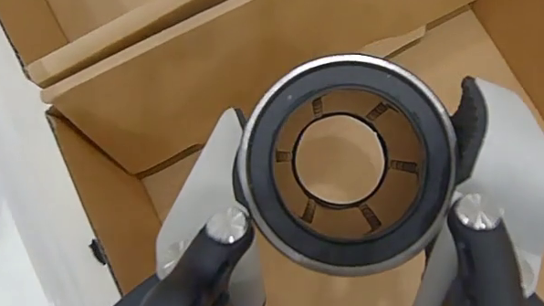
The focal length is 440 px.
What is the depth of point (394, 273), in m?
0.211
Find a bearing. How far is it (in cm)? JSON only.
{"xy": [266, 177], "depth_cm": 10.1}
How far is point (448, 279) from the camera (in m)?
0.085
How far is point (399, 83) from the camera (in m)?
0.100
